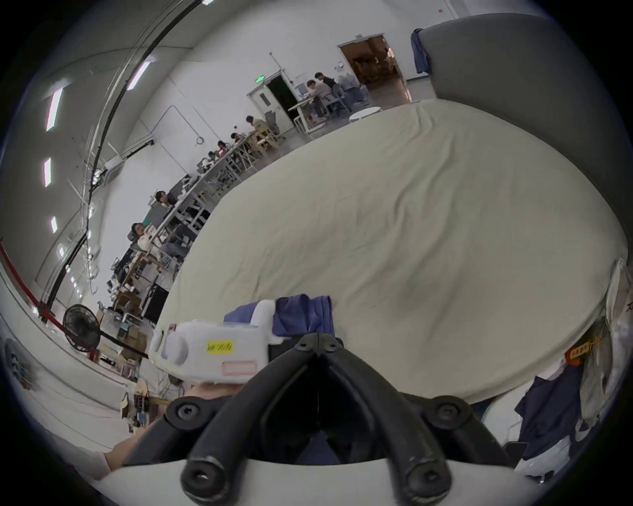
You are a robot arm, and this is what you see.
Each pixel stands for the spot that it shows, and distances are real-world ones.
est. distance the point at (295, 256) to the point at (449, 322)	39.4 centimetres.
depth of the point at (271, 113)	431.8 centimetres.
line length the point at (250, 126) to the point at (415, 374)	772.3 centimetres.
